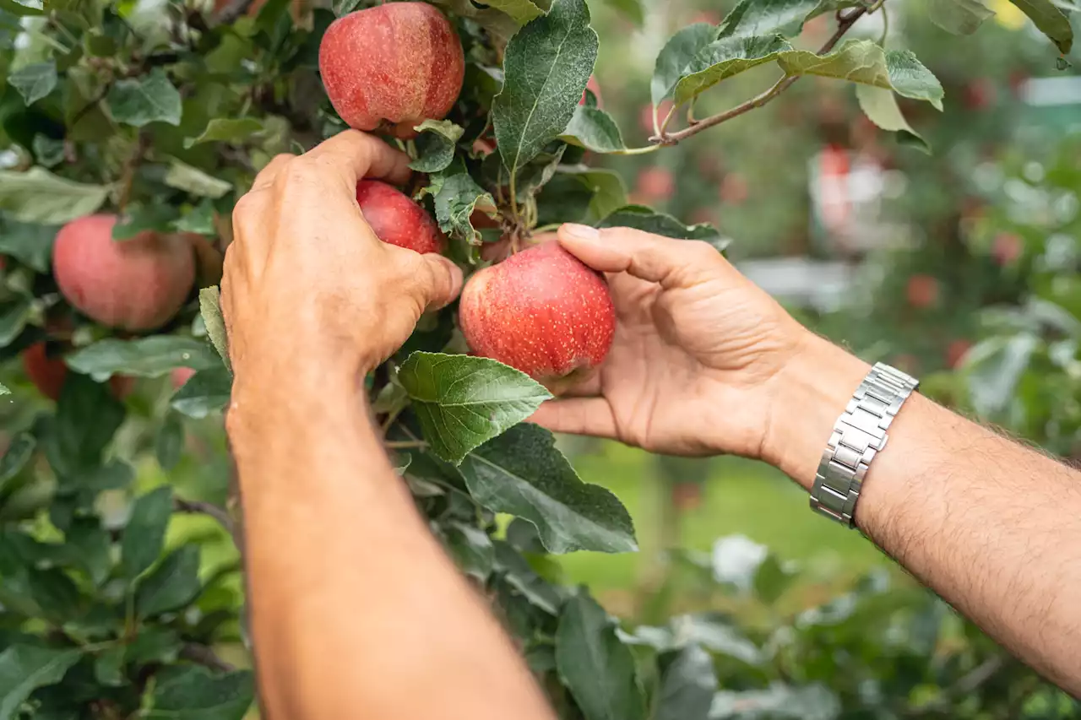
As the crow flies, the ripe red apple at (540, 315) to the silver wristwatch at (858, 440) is 0.18 m.
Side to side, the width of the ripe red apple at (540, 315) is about 0.06 m.
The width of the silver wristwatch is 0.02 m.
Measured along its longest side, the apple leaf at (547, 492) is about 0.10 m.
